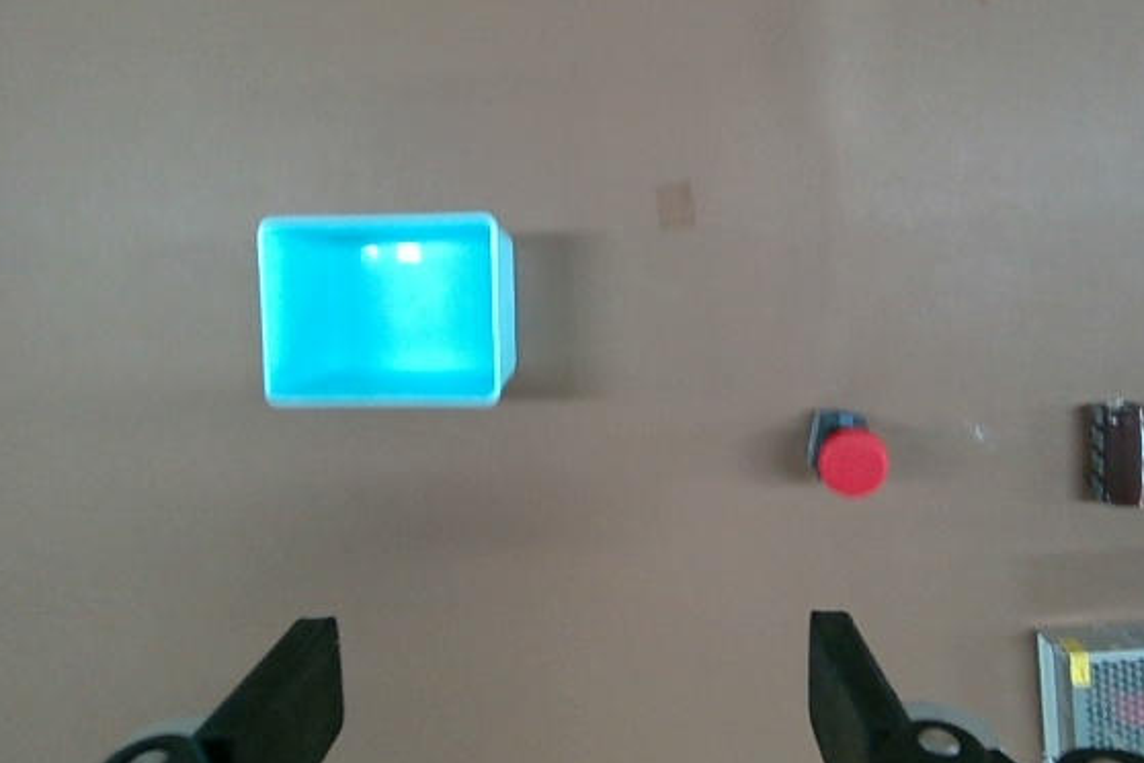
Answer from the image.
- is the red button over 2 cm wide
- yes
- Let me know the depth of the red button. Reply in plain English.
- 44.3 cm from the camera.
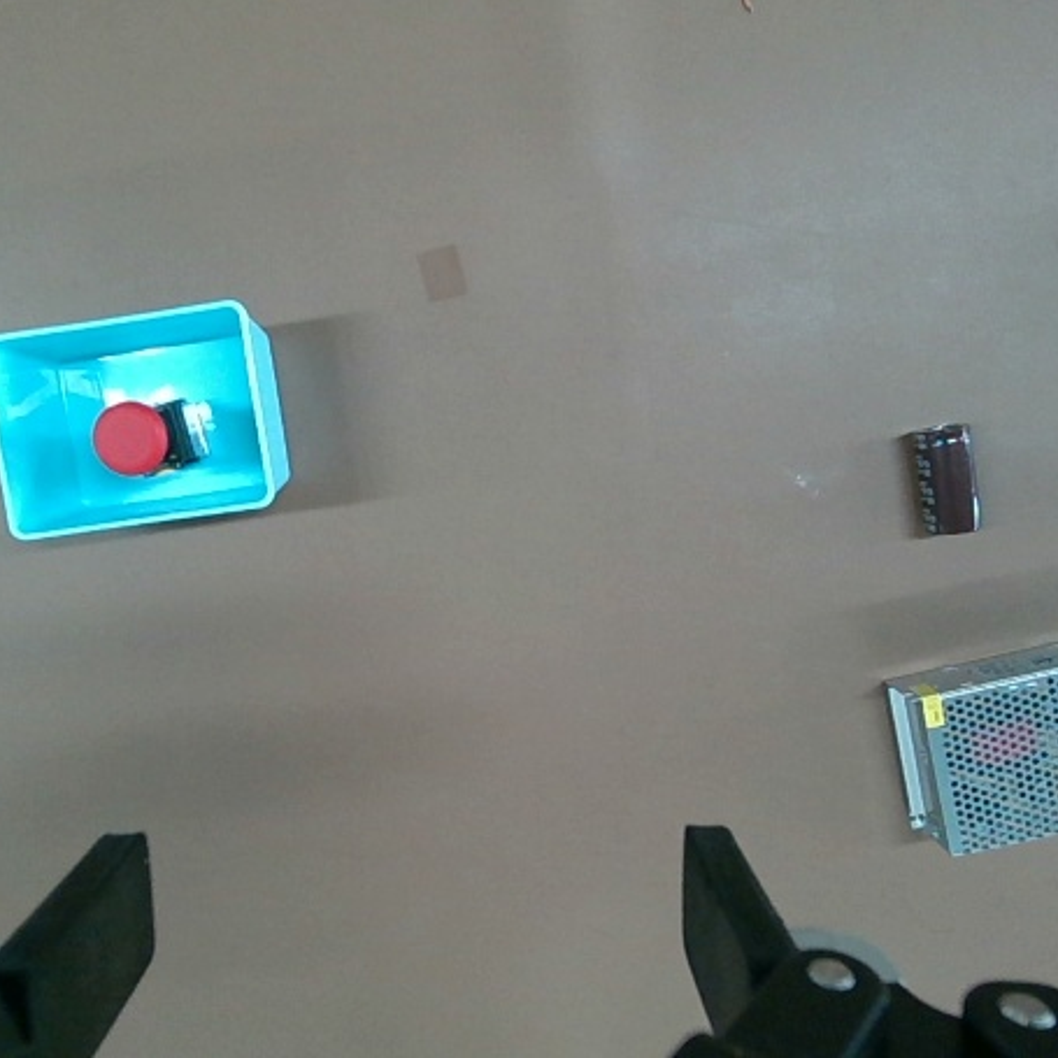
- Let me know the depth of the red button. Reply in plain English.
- 46.3 cm from the camera.
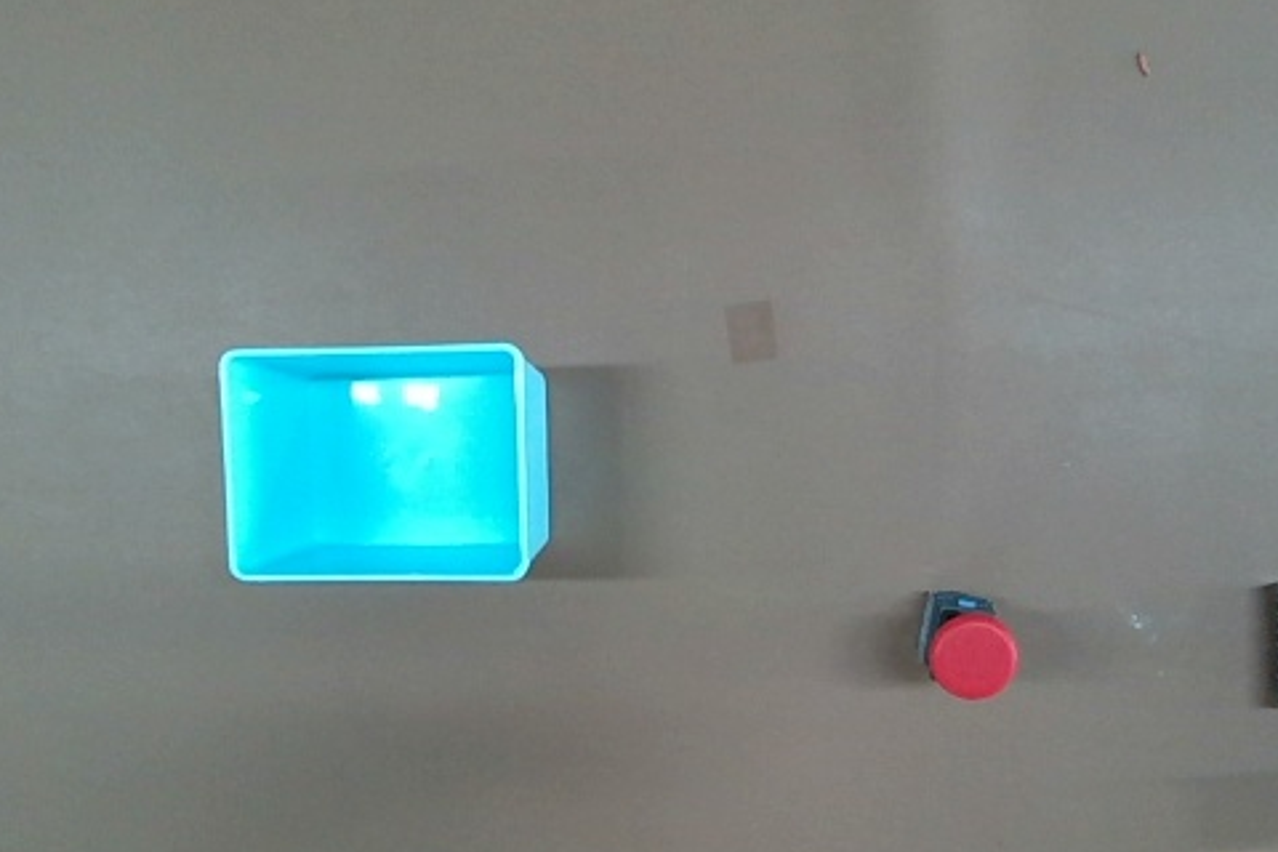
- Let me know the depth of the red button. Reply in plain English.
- 45.5 cm from the camera.
